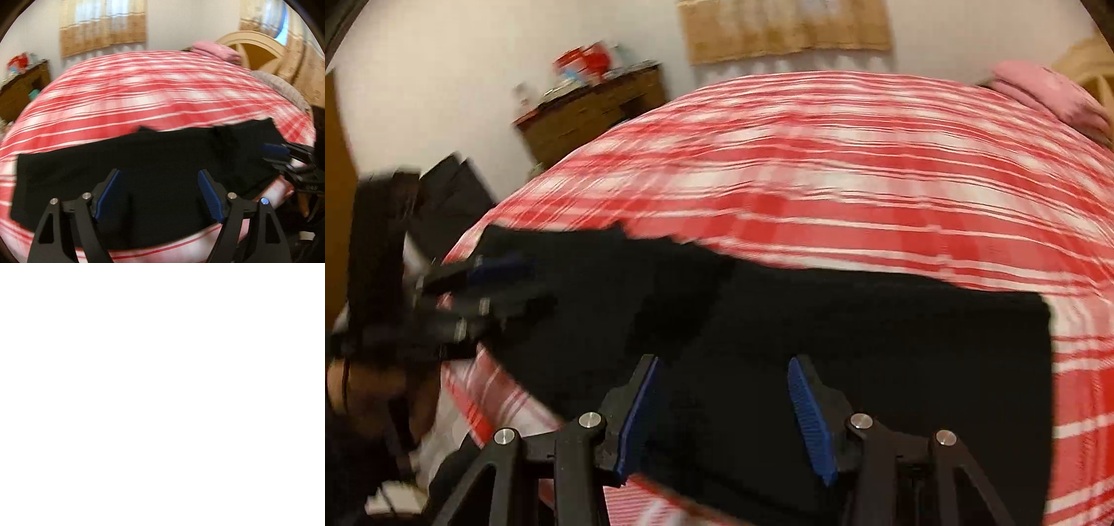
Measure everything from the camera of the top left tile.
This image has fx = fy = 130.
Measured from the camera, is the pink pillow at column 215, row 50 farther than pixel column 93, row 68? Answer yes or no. yes
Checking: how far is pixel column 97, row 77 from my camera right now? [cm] 43.9 centimetres
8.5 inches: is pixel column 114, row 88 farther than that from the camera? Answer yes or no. yes
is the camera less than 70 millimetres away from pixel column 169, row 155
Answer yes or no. no
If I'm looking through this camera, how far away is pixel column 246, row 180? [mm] 145 millimetres
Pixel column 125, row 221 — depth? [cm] 11.2 centimetres
